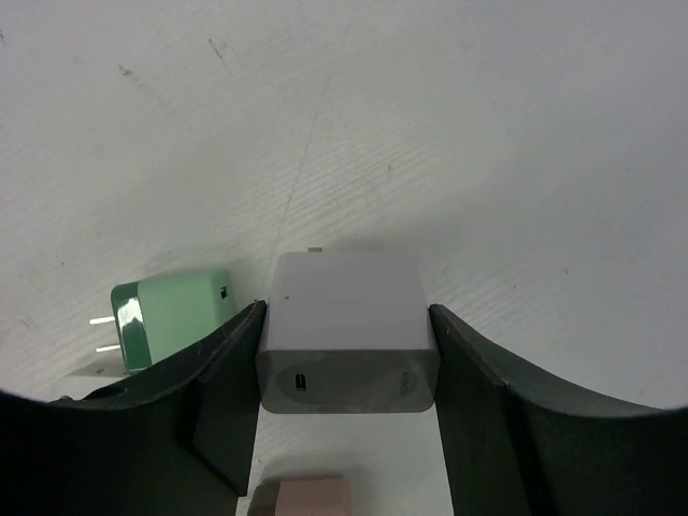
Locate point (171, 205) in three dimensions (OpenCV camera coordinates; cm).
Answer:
(-8.5, -2.8, 19.8)

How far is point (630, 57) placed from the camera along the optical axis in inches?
7.78

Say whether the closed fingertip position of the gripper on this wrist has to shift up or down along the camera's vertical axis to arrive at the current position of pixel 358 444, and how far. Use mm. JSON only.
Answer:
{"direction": "down", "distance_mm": 70}

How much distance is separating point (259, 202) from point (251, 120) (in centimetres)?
3.8

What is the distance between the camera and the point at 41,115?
0.638 feet

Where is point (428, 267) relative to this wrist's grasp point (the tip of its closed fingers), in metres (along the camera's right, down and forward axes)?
(0.037, -0.017, 0.052)

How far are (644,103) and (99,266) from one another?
27.1 centimetres

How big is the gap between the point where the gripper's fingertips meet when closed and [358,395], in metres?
0.032

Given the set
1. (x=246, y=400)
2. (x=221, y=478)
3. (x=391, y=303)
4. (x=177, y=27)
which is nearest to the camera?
(x=221, y=478)

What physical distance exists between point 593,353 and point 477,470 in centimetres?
15.2

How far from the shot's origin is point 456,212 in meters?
0.200

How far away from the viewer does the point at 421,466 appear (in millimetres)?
208

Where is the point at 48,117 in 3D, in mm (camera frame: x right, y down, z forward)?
(-142, -69, 195)

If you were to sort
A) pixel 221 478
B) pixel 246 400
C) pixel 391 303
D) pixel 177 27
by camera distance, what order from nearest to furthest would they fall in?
pixel 221 478, pixel 246 400, pixel 391 303, pixel 177 27

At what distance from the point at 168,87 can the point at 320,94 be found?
0.071 meters

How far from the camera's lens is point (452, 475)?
111 millimetres

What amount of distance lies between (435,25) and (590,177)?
4.05 inches

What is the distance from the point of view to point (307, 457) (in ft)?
0.677

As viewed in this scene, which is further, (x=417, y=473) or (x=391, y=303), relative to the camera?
(x=417, y=473)

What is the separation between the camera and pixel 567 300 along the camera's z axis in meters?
0.204

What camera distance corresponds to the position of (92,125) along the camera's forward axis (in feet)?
0.640

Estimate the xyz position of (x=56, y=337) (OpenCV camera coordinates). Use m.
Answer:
(-0.142, 0.035, 0.201)

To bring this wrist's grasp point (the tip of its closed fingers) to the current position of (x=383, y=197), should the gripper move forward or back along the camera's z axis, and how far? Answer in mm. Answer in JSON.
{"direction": "forward", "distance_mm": 50}

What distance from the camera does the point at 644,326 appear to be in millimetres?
208

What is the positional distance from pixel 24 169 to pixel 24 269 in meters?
0.047

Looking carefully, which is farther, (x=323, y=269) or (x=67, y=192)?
(x=67, y=192)
